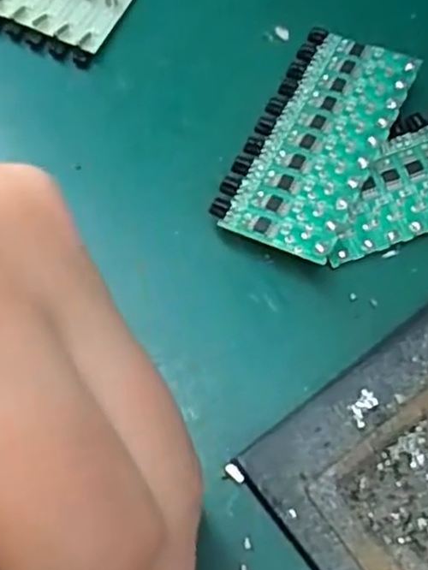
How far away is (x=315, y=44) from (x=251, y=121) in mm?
38

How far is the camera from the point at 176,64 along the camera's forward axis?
0.229 meters

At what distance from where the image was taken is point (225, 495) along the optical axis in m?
0.176

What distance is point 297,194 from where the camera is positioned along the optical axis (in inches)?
7.72

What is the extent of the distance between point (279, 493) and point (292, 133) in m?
0.105

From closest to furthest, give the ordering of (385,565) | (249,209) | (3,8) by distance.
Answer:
(385,565), (249,209), (3,8)

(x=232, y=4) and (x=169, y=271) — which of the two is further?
(x=232, y=4)

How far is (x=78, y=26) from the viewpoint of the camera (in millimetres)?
222

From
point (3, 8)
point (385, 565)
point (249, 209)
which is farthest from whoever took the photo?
point (3, 8)

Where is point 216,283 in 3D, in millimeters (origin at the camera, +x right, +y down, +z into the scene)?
(1, 0, 197)

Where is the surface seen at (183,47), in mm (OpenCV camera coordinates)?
(-10, -80, 231)

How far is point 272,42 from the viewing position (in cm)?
23.0

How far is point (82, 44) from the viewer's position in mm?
220

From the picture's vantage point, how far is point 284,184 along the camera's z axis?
19.8 cm

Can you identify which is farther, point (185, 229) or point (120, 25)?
point (120, 25)

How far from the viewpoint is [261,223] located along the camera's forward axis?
0.630 feet

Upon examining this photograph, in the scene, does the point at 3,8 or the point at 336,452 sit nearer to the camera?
the point at 336,452

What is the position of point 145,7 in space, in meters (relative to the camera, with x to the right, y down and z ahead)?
(-0.023, -0.094, 0.233)

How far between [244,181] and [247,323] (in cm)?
4.1

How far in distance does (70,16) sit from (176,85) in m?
0.041

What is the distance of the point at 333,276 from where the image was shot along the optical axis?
0.650 ft

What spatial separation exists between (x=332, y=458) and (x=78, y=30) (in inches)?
6.05

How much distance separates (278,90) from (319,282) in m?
0.063
